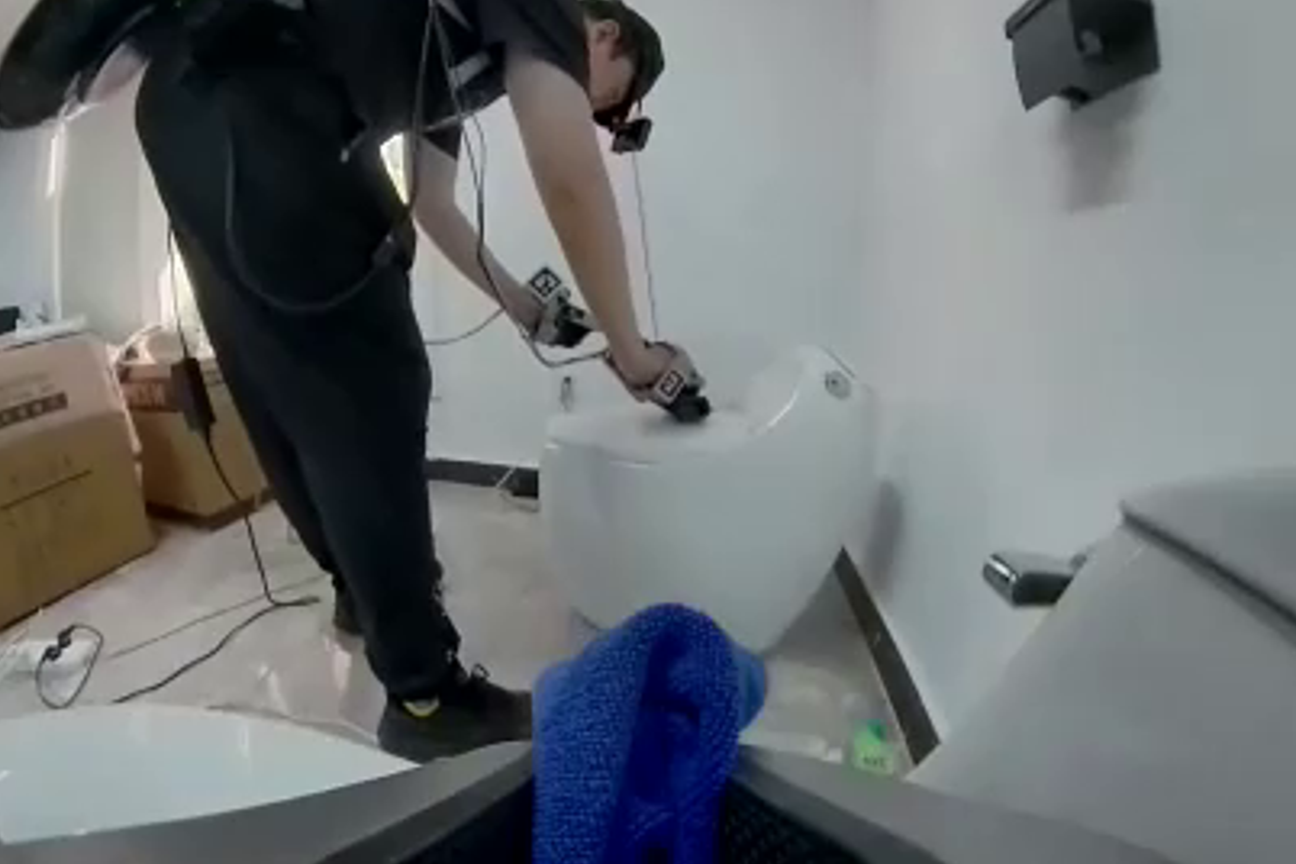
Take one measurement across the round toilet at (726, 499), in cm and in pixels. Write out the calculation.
True size ≈ 61.3 cm
Endpoints: (543, 499), (865, 499)
Apparent size = 865 - 543 = 322 px
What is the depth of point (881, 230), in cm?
111.4
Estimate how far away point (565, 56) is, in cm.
50.3
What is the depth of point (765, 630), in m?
0.919
